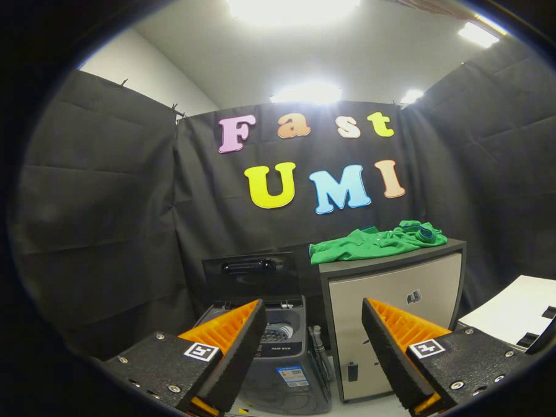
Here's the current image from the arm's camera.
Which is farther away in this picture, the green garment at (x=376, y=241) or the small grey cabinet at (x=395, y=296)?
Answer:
green garment
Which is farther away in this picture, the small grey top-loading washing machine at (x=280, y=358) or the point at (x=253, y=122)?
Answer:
point at (x=253, y=122)
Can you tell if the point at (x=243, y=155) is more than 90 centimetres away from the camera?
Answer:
yes
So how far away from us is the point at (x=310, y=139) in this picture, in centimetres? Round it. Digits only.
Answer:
130
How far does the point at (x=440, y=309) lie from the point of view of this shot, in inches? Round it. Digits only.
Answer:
12
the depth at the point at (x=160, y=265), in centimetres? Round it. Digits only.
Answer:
88
